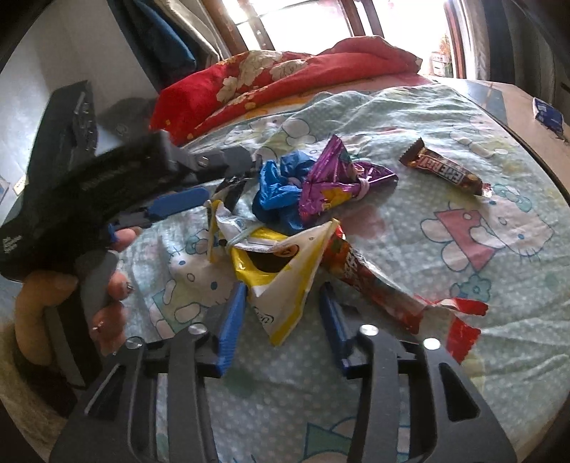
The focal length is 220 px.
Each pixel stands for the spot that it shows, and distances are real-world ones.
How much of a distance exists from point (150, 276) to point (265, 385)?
0.168m

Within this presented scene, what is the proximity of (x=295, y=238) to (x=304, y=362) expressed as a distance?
2.71 inches

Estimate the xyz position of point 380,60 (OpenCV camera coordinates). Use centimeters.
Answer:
(21.3, -38.2, 32.9)

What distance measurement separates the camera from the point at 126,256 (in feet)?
0.836

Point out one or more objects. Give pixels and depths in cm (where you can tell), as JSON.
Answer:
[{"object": "yellow-and-white snack bag", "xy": [281, 270]}, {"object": "red floral quilt", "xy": [270, 82]}, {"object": "long red wrapper", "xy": [385, 285], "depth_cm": 9.8}, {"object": "knotted purple wrapper", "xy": [335, 177], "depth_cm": 14.3}, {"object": "brown chocolate bar", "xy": [445, 171], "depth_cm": 12.9}, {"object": "crumpled blue wrapper", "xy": [281, 192], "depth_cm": 15.6}]

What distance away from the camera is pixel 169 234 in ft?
0.765

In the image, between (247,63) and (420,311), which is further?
(247,63)

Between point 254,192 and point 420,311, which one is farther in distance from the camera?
point 254,192

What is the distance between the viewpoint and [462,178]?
11.8cm

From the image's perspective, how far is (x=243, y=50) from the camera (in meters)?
1.074

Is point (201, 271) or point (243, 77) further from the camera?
point (243, 77)

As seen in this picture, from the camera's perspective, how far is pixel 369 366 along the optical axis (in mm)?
61

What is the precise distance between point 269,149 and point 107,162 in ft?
0.639

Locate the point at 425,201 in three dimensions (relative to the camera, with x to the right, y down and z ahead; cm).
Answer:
(10.4, -2.4, 13.5)

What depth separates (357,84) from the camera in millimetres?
344

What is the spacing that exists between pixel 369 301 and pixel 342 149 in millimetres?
101

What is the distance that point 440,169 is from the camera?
0.132 metres

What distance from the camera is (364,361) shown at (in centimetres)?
6.4
